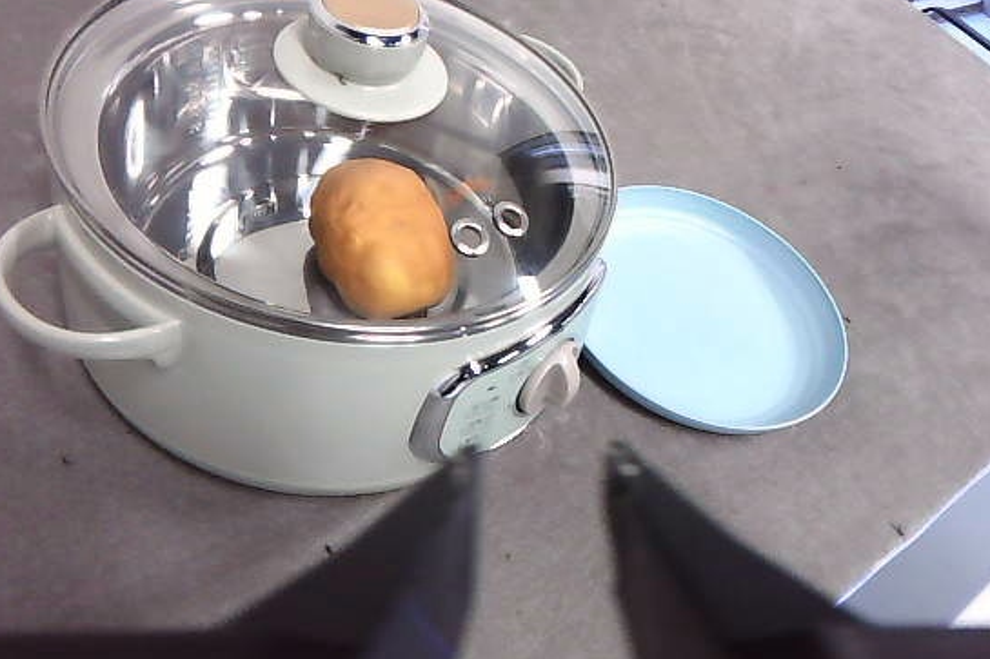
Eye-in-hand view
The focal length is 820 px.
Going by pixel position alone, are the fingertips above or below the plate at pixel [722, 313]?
Below
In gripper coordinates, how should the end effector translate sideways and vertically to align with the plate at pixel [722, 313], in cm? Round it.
Right: 12 centimetres and down: 12 centimetres
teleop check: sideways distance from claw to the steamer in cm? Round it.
Left: 9 centimetres
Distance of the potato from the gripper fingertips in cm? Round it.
25 centimetres
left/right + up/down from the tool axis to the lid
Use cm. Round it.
Left: 8 centimetres and up: 3 centimetres
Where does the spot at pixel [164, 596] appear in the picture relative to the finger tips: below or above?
Below
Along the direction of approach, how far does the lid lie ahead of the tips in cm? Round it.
22 centimetres
